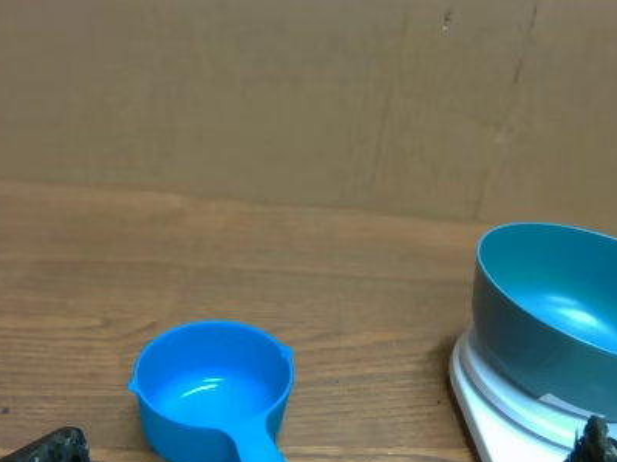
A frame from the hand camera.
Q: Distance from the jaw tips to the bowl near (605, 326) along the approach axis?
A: 26.1 centimetres
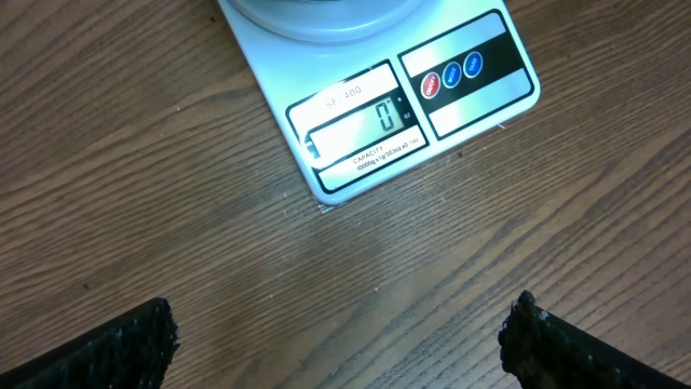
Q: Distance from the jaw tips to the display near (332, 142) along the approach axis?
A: 12.4 centimetres
